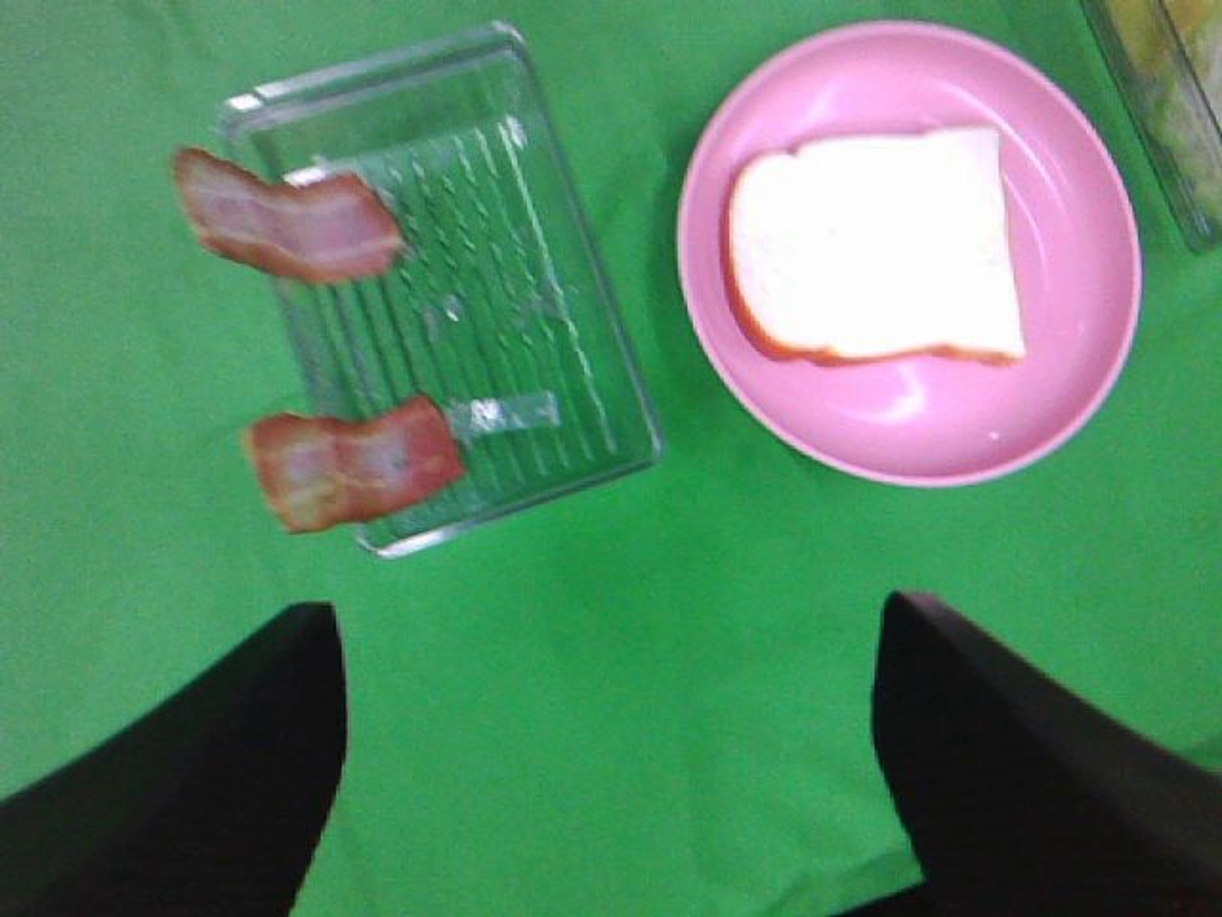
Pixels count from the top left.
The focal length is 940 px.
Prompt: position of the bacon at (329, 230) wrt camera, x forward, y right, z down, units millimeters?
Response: (442, -130, -87)

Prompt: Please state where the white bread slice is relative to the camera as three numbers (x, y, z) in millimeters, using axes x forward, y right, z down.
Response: (438, 121, -78)

